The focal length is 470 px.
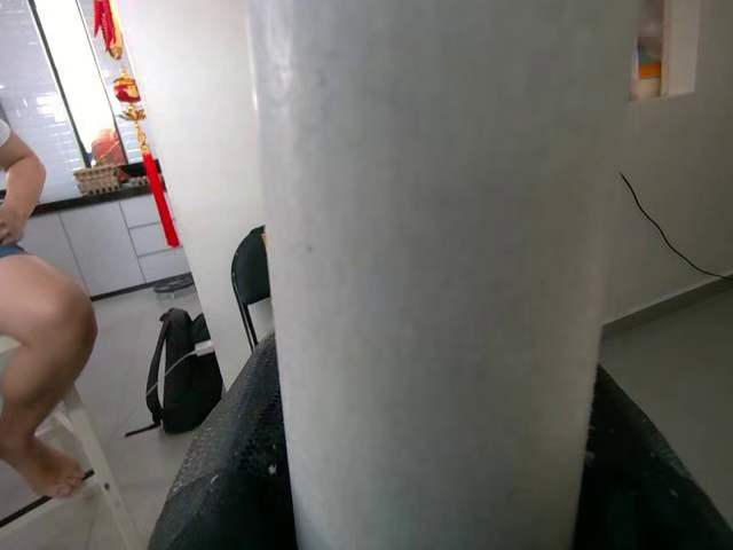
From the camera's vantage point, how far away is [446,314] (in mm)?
54

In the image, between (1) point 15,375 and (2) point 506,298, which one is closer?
(2) point 506,298

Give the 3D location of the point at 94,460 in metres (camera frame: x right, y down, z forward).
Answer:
(-0.601, 0.411, 1.015)

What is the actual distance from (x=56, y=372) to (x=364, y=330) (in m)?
1.094

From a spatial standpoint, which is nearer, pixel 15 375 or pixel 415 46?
pixel 415 46

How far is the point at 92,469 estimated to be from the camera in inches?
40.93

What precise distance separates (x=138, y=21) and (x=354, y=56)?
1093 millimetres

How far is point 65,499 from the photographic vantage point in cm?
100.8

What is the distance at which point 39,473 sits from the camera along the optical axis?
0.985m

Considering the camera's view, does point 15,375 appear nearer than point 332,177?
No

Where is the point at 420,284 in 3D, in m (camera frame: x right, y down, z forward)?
(0.006, 0.001, 0.054)

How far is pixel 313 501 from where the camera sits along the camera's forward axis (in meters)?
0.058

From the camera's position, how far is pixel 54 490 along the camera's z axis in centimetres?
99.2

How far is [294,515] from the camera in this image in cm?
6.1

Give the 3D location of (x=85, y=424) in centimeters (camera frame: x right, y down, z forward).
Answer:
(-61.9, 33.3, 101.3)

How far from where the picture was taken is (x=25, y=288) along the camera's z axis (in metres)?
0.914

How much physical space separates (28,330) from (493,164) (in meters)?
1.092

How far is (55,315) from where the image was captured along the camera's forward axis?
904 millimetres

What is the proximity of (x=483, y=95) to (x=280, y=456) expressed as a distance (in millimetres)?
50
